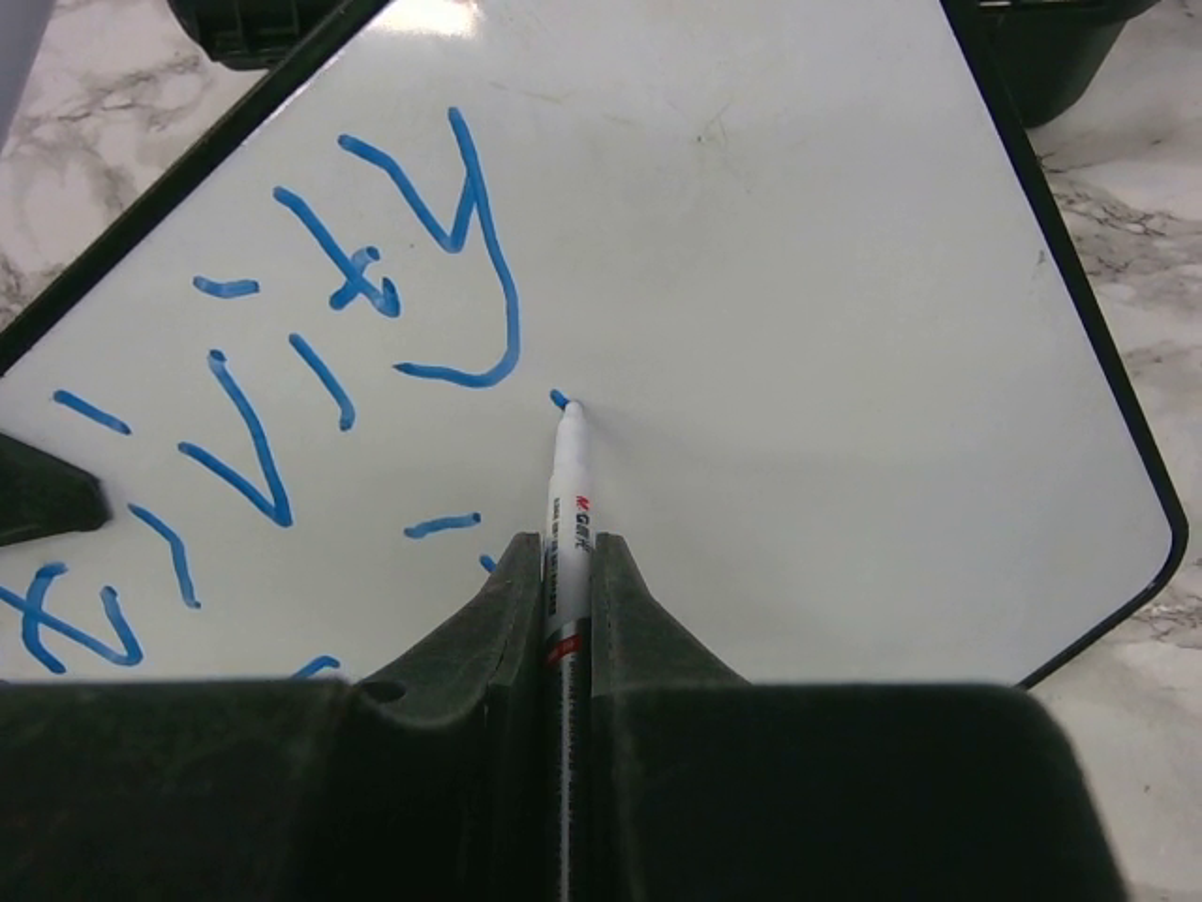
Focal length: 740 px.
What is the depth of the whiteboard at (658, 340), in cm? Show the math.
True size ≈ 27.8 cm
Endpoints: (40, 340), (1105, 340)
Size in pixels = 1105 − 40 = 1065 px
Depth = focal length × true size / size in pixels = 740 × 27.8 / 1065 = 19.3 cm
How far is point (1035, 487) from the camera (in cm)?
23.5
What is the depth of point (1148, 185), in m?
0.312
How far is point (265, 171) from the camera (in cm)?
15.5
